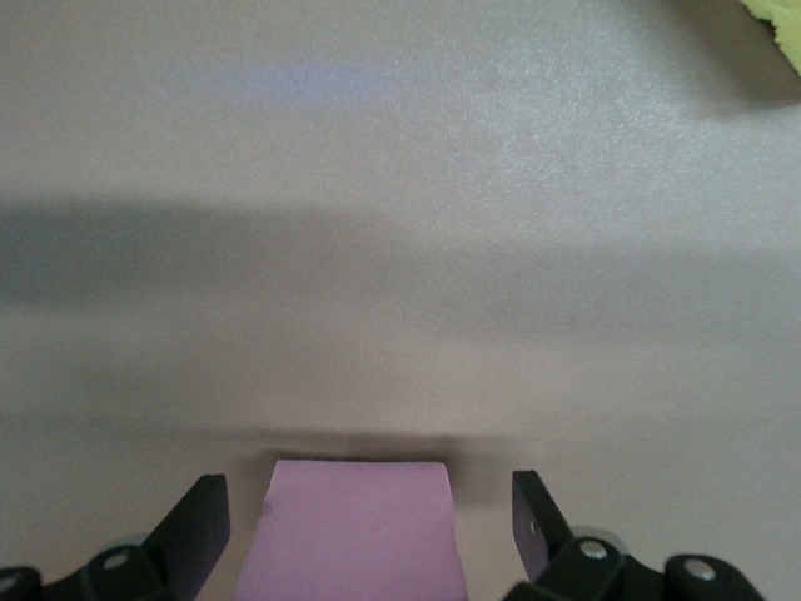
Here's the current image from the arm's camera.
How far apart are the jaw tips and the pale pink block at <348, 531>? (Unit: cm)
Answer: around 2.9 centimeters
